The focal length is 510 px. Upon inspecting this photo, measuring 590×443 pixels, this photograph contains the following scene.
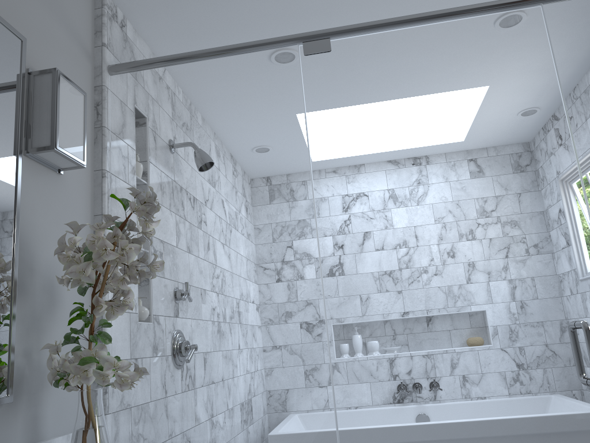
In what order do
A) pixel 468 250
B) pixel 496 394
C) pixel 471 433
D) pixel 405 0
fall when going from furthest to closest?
pixel 468 250 > pixel 496 394 > pixel 471 433 > pixel 405 0

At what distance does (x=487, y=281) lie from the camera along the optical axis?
223 inches

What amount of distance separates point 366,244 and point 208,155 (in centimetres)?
217

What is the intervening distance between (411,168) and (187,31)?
190 inches

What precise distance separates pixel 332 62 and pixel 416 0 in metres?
4.01

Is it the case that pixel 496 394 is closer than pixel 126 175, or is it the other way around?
pixel 496 394

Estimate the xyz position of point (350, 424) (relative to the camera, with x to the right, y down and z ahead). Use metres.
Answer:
(0.56, 2.05, 5.15)

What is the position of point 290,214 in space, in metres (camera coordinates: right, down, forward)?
(-0.06, -0.09, 6.74)

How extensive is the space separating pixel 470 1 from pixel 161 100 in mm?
4597

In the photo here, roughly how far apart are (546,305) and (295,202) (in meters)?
3.21

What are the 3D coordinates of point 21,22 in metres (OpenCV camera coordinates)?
(-0.79, -0.58, 1.48)

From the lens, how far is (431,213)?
6.26 m

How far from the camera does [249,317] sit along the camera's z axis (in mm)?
5841

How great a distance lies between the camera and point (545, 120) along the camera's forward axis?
20.3 ft

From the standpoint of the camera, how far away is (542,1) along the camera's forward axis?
1708mm

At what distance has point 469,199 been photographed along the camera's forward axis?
20.5 feet

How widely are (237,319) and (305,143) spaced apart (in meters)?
2.45

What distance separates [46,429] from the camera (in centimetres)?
137

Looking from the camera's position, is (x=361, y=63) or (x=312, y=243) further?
(x=312, y=243)

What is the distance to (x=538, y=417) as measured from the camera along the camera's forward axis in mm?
4183

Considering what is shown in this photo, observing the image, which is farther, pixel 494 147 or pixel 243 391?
pixel 494 147

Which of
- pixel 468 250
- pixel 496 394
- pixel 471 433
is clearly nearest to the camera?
pixel 471 433

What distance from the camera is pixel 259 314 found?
20.1ft
